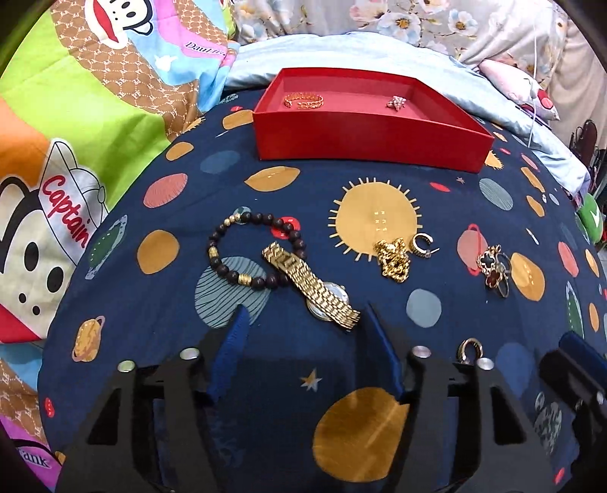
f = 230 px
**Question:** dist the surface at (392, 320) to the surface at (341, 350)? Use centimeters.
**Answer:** approx 3.4 centimeters

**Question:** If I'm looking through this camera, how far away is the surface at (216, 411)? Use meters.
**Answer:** Approximately 0.090 meters.

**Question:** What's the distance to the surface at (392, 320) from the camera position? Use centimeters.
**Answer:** It's 12.0 centimeters away.

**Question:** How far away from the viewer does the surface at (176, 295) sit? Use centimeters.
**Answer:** I'd say 12.9 centimeters.

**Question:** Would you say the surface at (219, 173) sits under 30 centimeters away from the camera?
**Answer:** yes

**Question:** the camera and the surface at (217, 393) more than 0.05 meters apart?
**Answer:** yes

